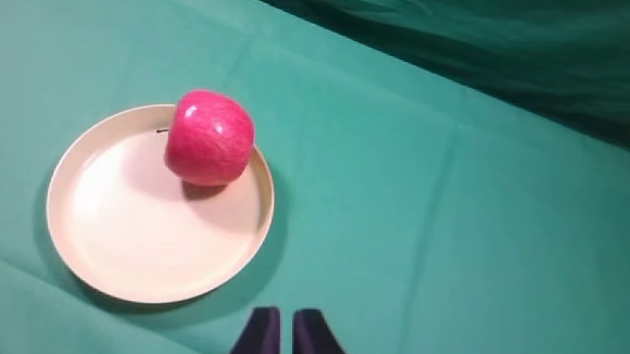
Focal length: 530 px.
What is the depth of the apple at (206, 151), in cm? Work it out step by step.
True size ≈ 7.5 cm
Edges: (196, 185), (224, 96)
Size in pixels = √((224 - 196)² + (185 - 96)²) = 93 px
Depth = focal length · true size / size in pixels = 530 · 7.5 / 93 = 42.7 cm
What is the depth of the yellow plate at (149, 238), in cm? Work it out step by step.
True size ≈ 18.1 cm
Edges: (61, 159), (251, 257)
Size in pixels = √((251 - 61)² + (257 - 159)²) = 214 px
Depth = focal length · true size / size in pixels = 530 · 18.1 / 214 = 44.8 cm
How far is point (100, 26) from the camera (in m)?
0.547
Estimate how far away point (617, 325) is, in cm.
46.0
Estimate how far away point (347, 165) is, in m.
0.503
